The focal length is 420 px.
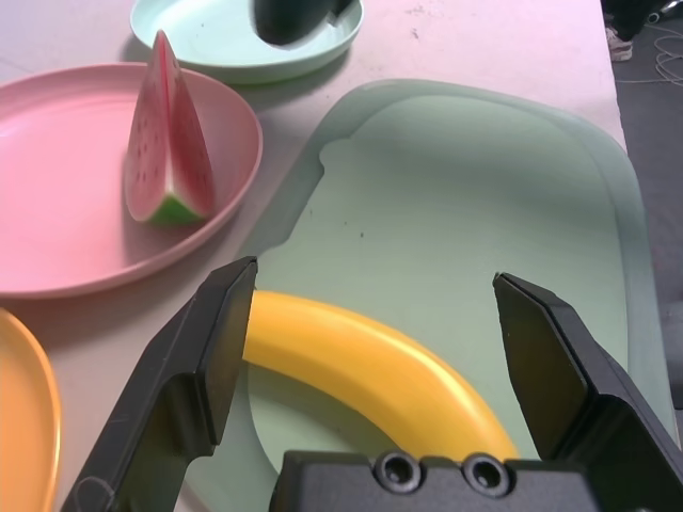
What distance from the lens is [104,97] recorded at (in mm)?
300

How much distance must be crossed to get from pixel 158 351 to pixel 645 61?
2642 millimetres

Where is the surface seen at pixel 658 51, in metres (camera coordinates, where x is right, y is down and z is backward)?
(1.575, -1.024, -2.073)

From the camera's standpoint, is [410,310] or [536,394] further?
[410,310]

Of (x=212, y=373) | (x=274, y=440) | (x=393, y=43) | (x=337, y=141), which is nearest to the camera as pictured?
(x=212, y=373)

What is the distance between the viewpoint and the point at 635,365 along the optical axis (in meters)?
0.199

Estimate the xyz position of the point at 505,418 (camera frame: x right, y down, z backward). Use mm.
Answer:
(72, 70, -183)

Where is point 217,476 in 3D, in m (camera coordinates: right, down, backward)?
(-0.050, 0.088, -0.169)

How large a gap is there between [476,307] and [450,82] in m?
0.216

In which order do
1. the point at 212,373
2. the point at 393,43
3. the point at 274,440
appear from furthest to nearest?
the point at 393,43
the point at 274,440
the point at 212,373

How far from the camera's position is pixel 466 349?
0.204 meters

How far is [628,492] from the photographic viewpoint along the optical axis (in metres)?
0.074

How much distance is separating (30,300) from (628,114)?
2166 mm

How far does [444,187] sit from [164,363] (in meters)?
0.229

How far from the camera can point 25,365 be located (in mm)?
186

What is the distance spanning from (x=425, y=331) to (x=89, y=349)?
0.538ft

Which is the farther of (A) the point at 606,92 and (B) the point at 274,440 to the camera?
(A) the point at 606,92

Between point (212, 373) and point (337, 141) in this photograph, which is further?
point (337, 141)

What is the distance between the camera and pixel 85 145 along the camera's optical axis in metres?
0.279

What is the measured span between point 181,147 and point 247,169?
0.154 ft

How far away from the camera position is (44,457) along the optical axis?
16.5cm

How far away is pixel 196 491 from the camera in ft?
0.543

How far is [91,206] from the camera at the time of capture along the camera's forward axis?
0.250 meters
